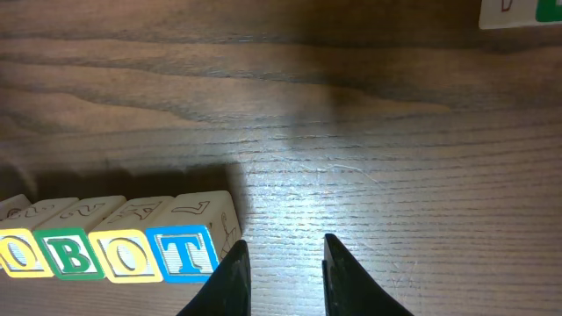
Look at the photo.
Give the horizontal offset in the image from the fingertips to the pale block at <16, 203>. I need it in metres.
With respect to the gripper tips, the lateral displacement of the pale block at <16, 203> is 0.146 metres left.
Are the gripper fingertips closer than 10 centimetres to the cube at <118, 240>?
Yes.
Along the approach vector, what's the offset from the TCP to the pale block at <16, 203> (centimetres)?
Along the gripper's pointing direction, the pale block at <16, 203> lies ahead of the fingertips by 5.9 centimetres.
